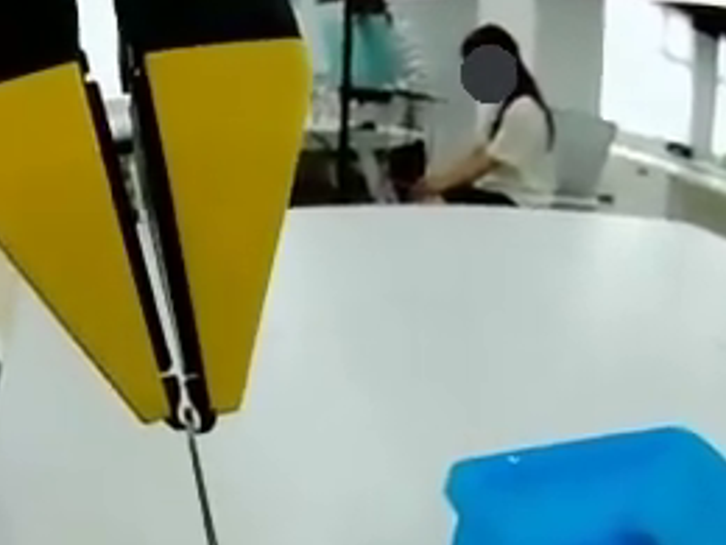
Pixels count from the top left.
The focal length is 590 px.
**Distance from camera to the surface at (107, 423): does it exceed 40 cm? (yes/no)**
no

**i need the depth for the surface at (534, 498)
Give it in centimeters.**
About 18.7 cm from the camera.

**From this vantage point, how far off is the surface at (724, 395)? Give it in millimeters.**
The camera is 369 mm from the surface at (724, 395).

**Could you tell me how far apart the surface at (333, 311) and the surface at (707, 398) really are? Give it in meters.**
I'd say 0.282 m.

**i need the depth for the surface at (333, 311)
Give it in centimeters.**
Around 43.3 cm.

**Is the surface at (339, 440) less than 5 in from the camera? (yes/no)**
no

